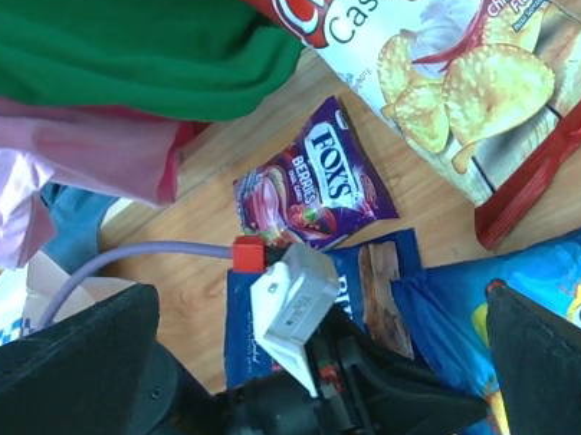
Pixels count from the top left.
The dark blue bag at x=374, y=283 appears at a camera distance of 17.6 inches.
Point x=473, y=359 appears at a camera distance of 14.2 inches.
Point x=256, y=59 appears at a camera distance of 19.3 inches.
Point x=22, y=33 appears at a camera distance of 14.3 inches.
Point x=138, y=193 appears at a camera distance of 20.2 inches.
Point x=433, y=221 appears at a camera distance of 17.7 inches.
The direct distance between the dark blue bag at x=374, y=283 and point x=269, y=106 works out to 8.1 inches.
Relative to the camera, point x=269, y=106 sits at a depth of 21.5 inches.
